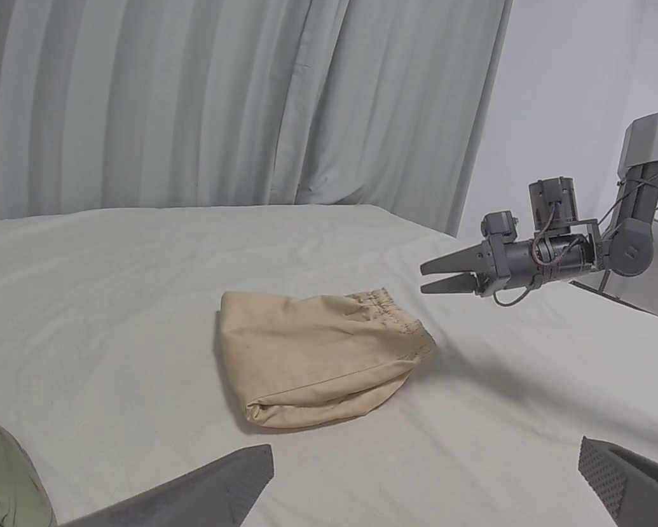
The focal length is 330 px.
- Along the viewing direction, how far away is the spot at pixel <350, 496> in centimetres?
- 25 cm.
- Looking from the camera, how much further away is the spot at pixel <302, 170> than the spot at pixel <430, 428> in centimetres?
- 117 cm.
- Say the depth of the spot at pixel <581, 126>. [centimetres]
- 151 cm.
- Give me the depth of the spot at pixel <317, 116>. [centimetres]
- 141 cm.
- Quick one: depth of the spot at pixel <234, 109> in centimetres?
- 117 cm.
